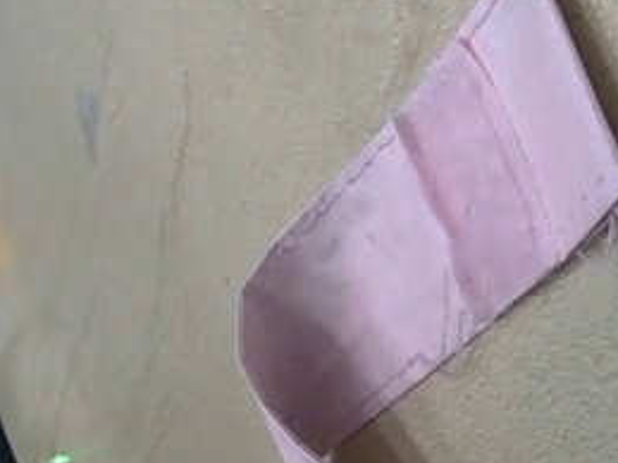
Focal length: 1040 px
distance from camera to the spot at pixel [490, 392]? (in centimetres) 12.6 centimetres.
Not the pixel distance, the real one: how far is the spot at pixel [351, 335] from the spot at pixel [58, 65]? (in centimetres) 14.7 centimetres.
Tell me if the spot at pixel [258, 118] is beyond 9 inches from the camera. No.
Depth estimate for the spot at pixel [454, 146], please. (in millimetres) 124 millimetres.
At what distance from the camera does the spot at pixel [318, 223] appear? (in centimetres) 14.7 centimetres.
